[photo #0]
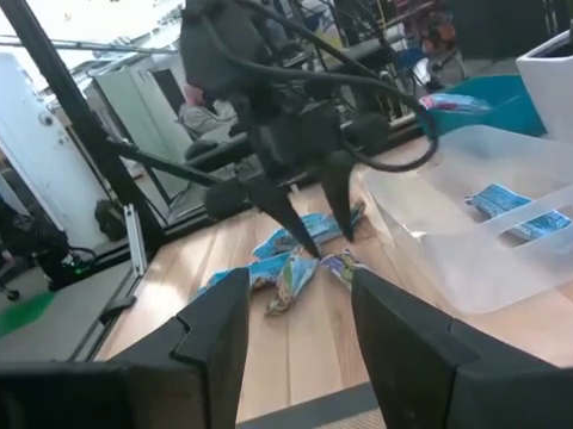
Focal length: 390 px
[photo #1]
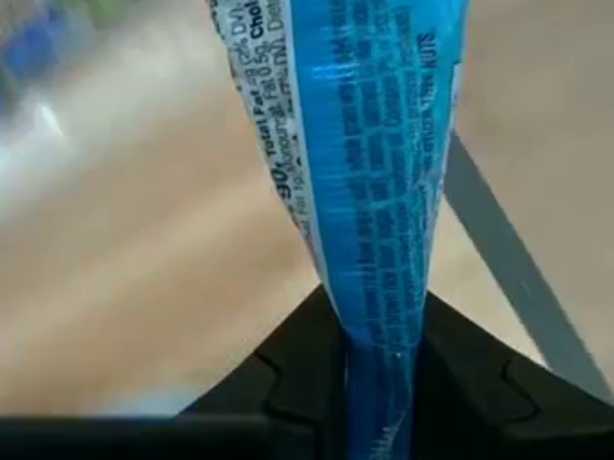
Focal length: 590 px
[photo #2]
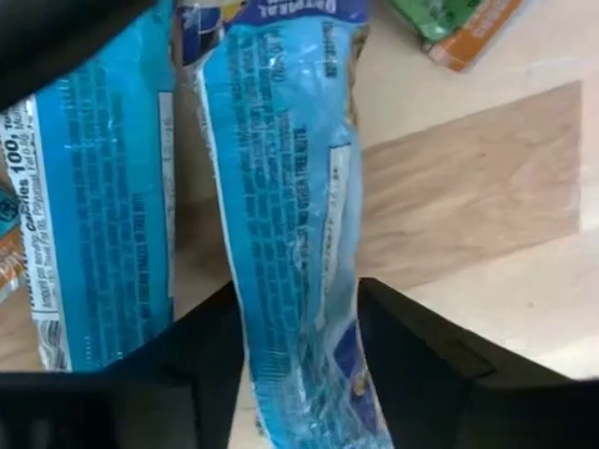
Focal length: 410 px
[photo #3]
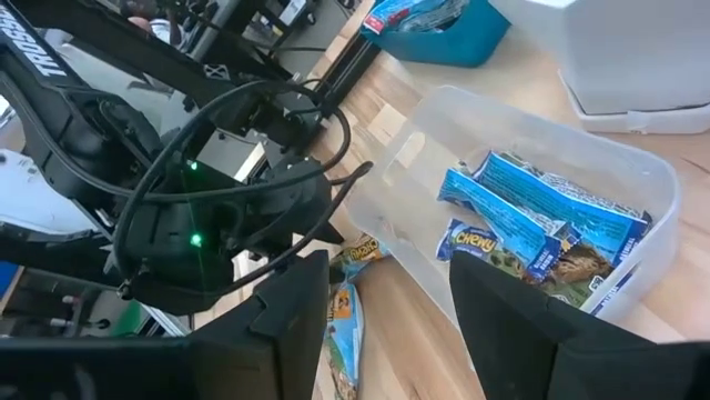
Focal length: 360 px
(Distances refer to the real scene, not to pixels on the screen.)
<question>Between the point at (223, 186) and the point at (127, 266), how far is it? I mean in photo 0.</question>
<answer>~51.4 cm</answer>
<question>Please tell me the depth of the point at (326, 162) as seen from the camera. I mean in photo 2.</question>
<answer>7.8 cm or so.</answer>
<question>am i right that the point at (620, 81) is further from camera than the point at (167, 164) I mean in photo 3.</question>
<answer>no</answer>
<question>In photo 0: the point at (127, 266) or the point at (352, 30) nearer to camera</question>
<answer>That would be the point at (127, 266).</answer>
